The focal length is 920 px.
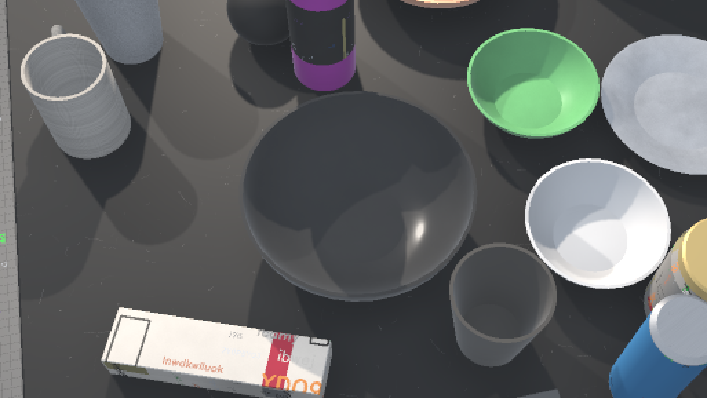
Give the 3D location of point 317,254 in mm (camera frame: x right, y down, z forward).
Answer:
(-30, 48, 794)

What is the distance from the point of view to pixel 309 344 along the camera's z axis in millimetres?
727

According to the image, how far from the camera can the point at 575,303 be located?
0.773 m

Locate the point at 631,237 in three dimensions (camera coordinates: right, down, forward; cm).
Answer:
(24.7, 3.4, 79.6)

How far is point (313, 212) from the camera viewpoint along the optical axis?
2.675 ft

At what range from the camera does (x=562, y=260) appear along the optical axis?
0.786m

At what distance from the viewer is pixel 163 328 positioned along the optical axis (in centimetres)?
73.6

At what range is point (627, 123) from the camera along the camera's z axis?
84.9 cm

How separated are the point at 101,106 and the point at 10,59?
6.44 inches

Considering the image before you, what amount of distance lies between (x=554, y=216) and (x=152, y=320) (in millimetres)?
354

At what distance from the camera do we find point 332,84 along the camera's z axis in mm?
877

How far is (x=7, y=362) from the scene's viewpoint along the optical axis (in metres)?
1.534

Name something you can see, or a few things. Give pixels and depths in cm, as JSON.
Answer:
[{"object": "can", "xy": [666, 354], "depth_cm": 61.4}, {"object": "bowl", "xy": [532, 83], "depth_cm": 88.1}, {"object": "mug", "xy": [84, 113], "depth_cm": 79.4}]
